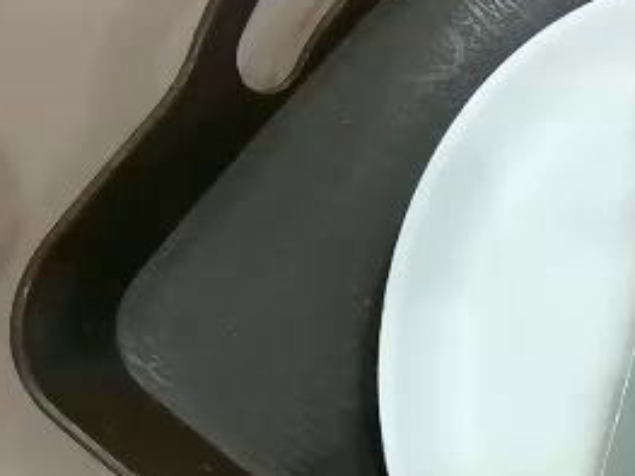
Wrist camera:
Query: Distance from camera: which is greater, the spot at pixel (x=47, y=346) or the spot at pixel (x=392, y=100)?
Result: I think the spot at pixel (x=392, y=100).
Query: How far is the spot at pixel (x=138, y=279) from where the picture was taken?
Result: The spot at pixel (x=138, y=279) sits about 24.6 cm away.
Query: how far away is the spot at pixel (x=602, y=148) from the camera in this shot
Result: Close to 24.5 cm.
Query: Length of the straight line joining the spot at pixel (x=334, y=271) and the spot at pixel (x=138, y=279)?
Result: About 5.5 cm, straight-line.
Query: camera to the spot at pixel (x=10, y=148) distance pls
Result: I'd estimate 25.3 cm.
